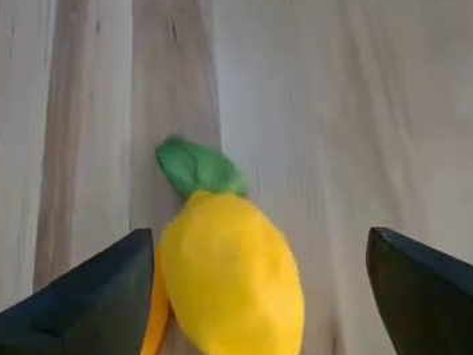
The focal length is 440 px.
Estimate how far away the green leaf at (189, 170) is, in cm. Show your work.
Real size ≈ 4.1 cm
Endpoints: (157, 157), (245, 192)
Apparent size = √((245 − 157)² + (192 − 157)²) = 95 px
Depth = focal length × real size / apparent size = 440 × 4.1 / 95 = 19.0 cm
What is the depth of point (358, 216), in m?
0.188
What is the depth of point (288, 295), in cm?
14.3
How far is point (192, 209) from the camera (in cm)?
15.7
